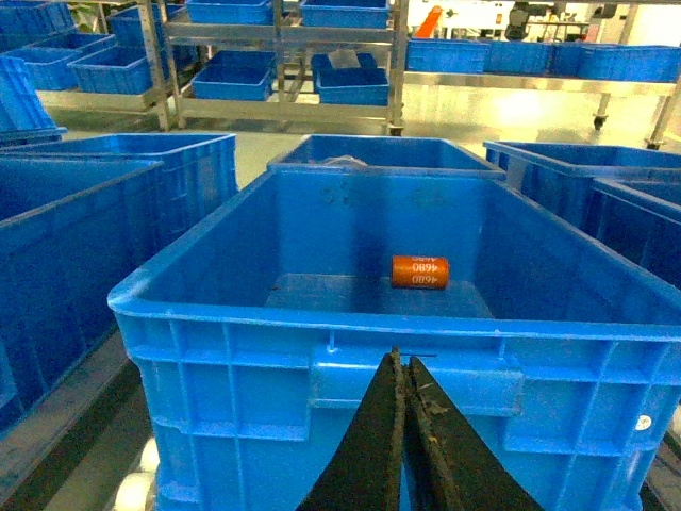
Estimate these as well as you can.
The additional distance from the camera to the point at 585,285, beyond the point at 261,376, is 4.3 inches.
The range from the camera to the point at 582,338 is 7.6 inches.
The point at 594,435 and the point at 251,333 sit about 7.5 inches from each other.
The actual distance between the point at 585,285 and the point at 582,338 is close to 6.0 inches.
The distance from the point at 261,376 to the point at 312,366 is 1.3 inches.
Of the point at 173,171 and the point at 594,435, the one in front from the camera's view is the point at 594,435.
